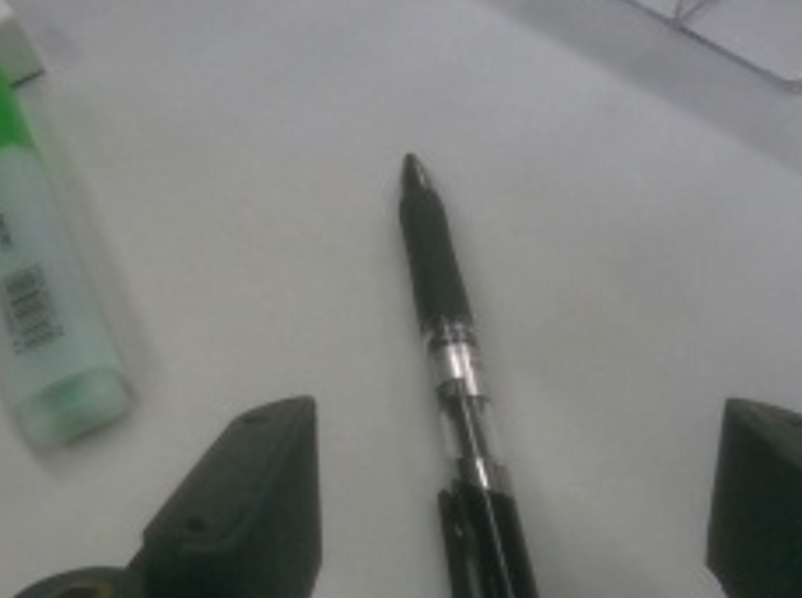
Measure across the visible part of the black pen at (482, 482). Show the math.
Actual span ≈ 1.4 cm
Edge pixels: (438, 493), (507, 477)
Span in pixels = √((507 - 438)² + (493 - 477)²) = 71 px
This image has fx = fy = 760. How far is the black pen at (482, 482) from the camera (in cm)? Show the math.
Depth = focal length × actual span / span in pixels = 760 × 1.4 / 71 = 15.0 cm
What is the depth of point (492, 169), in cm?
20.0
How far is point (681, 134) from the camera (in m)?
0.202
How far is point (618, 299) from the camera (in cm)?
17.8
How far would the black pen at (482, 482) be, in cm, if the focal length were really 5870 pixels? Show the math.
Depth = focal length × actual span / span in pixels = 5870 × 1.4 / 71 = 115.7 cm
